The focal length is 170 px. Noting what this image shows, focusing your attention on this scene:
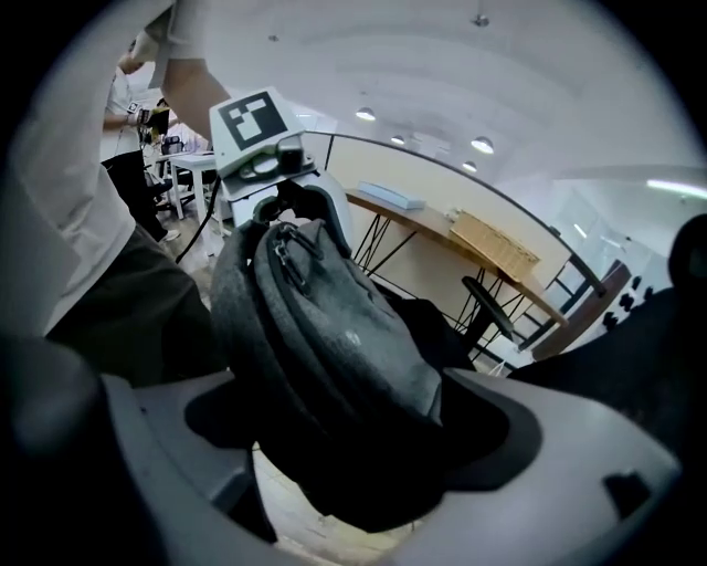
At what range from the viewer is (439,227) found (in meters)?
0.555

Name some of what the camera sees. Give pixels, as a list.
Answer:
- bag (331, 332)

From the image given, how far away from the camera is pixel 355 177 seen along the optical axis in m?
1.084

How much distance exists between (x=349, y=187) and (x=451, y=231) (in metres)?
0.875

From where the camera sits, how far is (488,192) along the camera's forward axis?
0.745 meters

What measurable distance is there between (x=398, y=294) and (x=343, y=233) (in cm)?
126.5

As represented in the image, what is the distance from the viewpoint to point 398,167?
928 mm

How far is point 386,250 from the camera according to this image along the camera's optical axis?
124.2 centimetres

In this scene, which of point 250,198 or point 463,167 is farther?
point 463,167

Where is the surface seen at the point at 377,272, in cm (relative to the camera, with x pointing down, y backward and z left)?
(-10.1, -139.4, -18.7)

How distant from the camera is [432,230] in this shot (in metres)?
0.483

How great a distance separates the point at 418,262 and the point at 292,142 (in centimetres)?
119.4

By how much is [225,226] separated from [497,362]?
304.2cm

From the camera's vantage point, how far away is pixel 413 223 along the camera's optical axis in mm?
500

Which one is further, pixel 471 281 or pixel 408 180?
pixel 408 180

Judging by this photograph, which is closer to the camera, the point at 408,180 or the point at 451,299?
the point at 408,180

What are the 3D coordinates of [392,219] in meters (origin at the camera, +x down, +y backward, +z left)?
(-0.217, -0.526, -0.125)

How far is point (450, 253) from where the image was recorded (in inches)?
41.68
